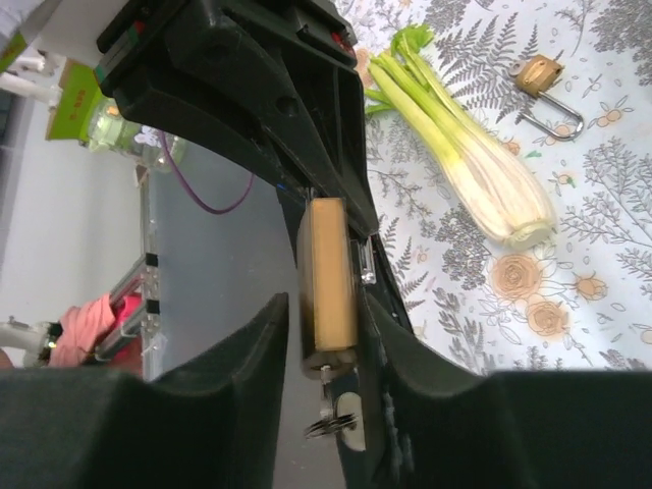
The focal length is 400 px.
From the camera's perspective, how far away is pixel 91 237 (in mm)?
2253

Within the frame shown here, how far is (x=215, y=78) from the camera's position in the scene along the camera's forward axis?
13.5 centimetres

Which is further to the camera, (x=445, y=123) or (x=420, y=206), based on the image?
(x=420, y=206)

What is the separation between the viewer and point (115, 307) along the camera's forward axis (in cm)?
93.6

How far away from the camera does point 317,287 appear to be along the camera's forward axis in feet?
0.426

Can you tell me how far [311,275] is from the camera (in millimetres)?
133

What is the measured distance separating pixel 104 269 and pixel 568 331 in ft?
7.884

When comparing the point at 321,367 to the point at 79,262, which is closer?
the point at 321,367

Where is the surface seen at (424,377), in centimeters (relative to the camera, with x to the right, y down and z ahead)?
(1.8, 2.4, 7.3)

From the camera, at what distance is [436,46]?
1.464 ft

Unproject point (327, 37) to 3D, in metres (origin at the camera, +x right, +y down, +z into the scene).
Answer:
(0.000, -0.091, 0.172)

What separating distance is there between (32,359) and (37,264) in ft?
4.611

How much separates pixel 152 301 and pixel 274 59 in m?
0.754

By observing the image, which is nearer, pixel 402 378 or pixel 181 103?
pixel 402 378

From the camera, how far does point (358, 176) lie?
197mm

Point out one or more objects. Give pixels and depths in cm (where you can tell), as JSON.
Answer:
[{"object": "ring", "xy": [331, 423]}, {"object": "padlock", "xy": [328, 285], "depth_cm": 13.0}]

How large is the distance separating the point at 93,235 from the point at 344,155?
2.467 meters

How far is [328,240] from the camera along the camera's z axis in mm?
138
